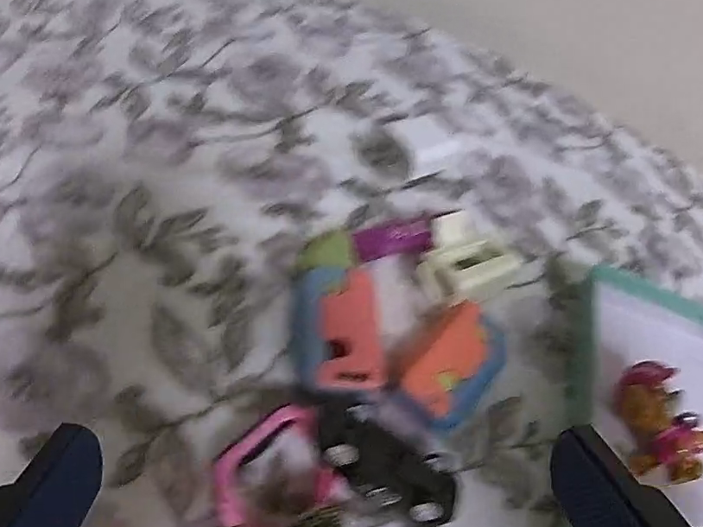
Which vertical edge of the frame is the closest one to the small white charger block at (466, 265), right or left?
(A) right
(B) left
A
Suppose the bed cover at (45, 195) gets bumped rightward in the photo. Does that move it toward the centre?
(A) no
(B) yes
B
